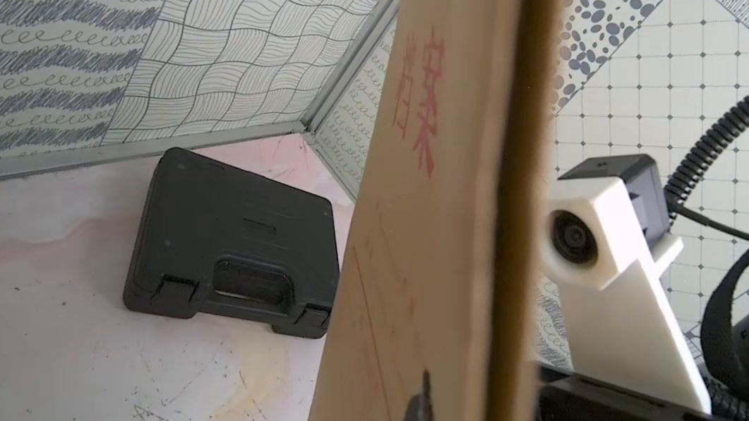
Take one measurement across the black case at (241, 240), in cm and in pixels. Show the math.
True size ~ 17.9 cm
Opposite edges: (224, 314), (258, 175)
Apparent size = sqrt((258 - 224)**2 + (314 - 175)**2) = 143 px
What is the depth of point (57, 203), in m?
0.511
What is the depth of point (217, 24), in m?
0.606
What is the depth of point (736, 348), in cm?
21.0
